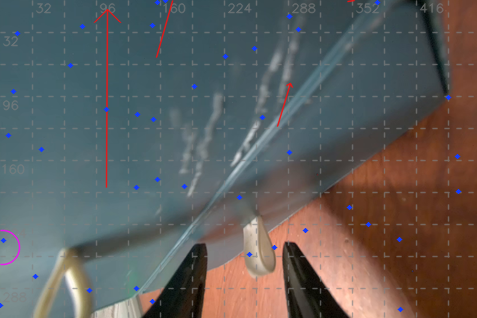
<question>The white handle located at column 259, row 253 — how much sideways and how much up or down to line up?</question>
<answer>0.5 centimeters right and 0.6 centimeters up, then it's aligned.</answer>
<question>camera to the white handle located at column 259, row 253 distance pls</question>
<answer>Close to 9.0 centimeters.</answer>
